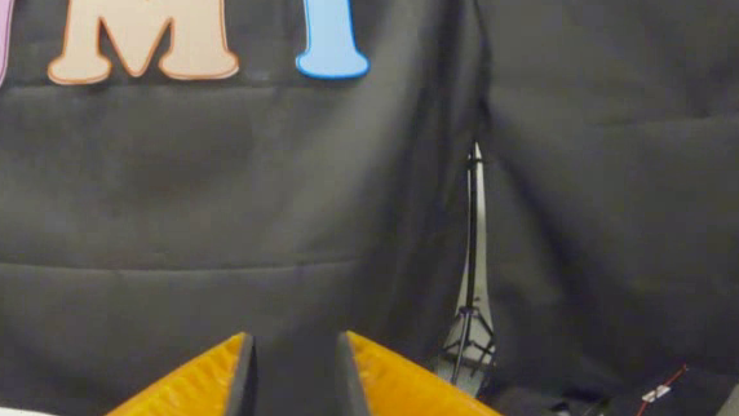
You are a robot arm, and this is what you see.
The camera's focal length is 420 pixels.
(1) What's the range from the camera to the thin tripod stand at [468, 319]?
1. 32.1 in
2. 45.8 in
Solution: 2
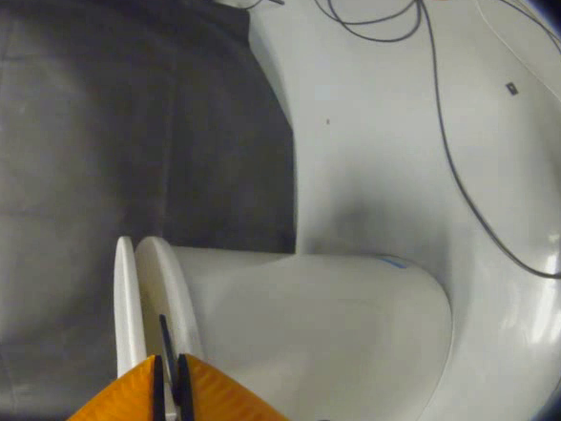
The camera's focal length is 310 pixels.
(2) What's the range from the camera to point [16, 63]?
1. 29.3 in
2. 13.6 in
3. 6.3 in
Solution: 2
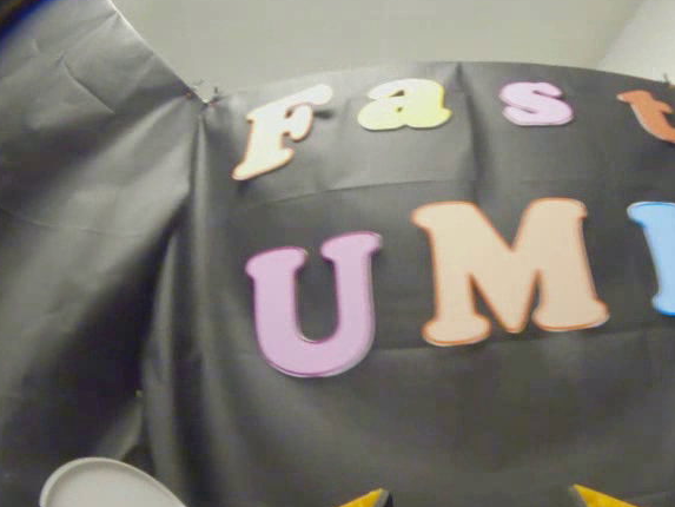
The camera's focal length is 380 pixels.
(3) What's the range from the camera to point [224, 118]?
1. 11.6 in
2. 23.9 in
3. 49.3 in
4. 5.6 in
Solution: 3
